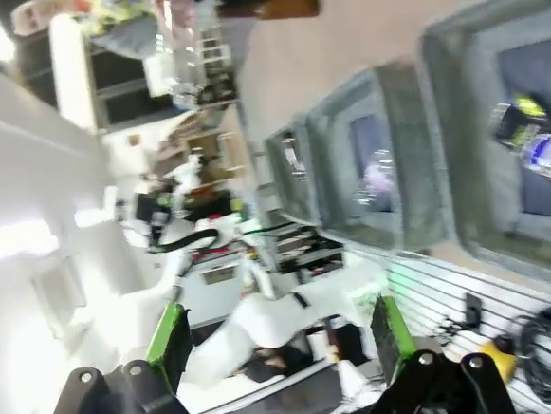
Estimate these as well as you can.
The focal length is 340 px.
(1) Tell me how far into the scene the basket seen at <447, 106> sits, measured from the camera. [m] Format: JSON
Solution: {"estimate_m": 0.292}
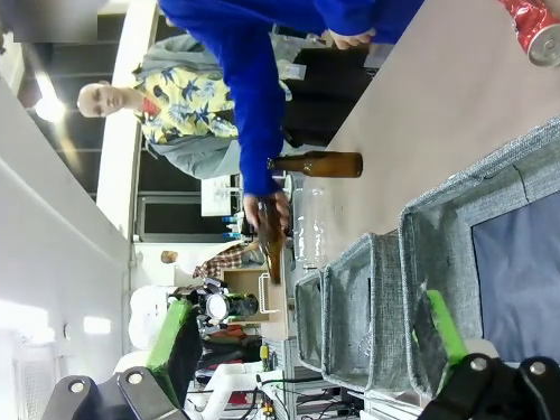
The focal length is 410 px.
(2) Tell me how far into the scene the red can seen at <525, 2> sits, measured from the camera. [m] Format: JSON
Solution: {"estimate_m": 0.284}
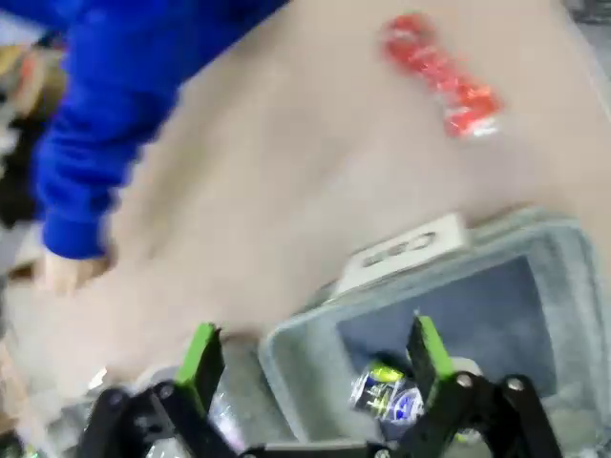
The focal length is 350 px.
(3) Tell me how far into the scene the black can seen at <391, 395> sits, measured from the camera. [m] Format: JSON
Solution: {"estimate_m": 0.298}
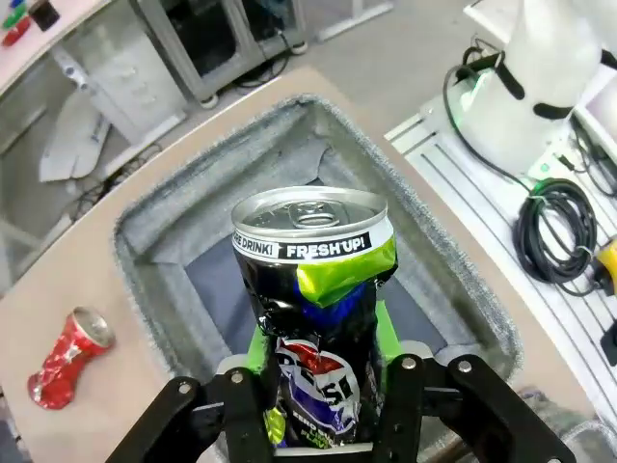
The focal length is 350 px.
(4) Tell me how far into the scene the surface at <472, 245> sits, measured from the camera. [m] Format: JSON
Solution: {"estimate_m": 0.313}
